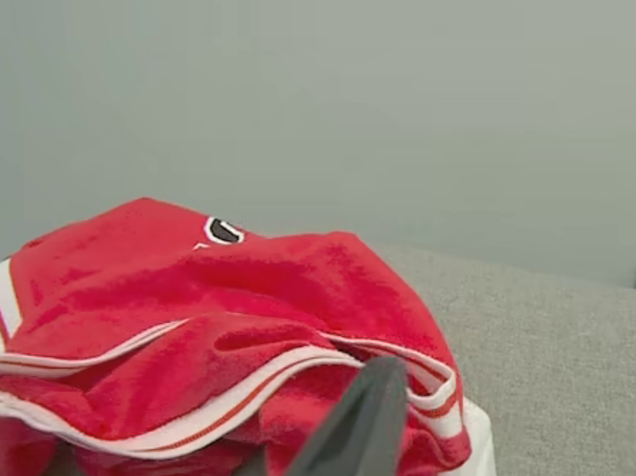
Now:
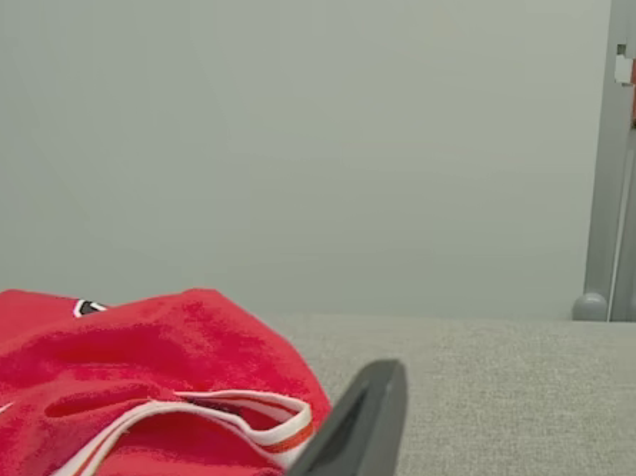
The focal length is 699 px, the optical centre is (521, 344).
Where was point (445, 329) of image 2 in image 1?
[537, 286]
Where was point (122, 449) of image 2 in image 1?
[284, 391]
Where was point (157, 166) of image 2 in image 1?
[253, 68]
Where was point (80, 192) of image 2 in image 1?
[174, 83]
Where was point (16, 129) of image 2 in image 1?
[118, 11]
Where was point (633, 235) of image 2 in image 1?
out of view
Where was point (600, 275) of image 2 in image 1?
out of view
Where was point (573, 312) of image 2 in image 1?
out of view
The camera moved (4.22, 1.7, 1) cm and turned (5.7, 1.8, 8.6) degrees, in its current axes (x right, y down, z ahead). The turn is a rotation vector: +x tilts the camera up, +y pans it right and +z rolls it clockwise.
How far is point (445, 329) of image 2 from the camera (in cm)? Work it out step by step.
In image 1: (537, 286)
Lens distortion: small
With the camera's turn undone = (537, 286) rotated by (-5.7, -1.8, -8.6) degrees = (511, 355)
Parallax in x = 511 − 445 = 66 px
Pixels from centre = 511 − 521 = -10 px
Depth = (focal length × move right − pixels from centre × move ahead) / parallax = (699 × 4.22 − (-10) × 1) / 66 = (2949.78 − (-10)) / 66 = 2959.78 / 66 = 44.8 cm
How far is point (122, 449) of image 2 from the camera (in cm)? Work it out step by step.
In image 1: (284, 391)
Lens distortion: small
With the camera's turn undone = (284, 391) rotated by (-5.7, -1.8, -8.6) degrees = (271, 500)
Parallax in x = 271 − 122 = 149 px
Pixels from centre = 271 − 521 = -250 px
Depth = (focal length × move right − pixels from centre × move ahead) / parallax = (699 × 4.22 − (-250) × 1) / 149 = (2949.78 − (-250)) / 149 = 3199.78 / 149 = 21.5 cm
